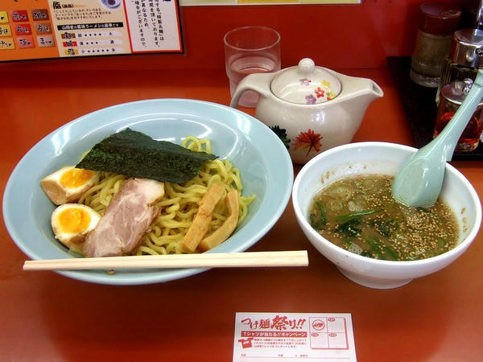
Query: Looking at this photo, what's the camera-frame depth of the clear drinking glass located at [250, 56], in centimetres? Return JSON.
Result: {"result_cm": 80.0}
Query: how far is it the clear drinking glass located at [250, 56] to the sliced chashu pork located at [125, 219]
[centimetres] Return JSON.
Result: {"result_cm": 27.4}
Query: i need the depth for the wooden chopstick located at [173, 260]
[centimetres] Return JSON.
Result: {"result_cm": 55.7}
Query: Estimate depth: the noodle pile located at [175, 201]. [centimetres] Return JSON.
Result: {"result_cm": 65.2}
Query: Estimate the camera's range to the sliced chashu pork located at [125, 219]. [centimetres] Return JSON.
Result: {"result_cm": 60.8}
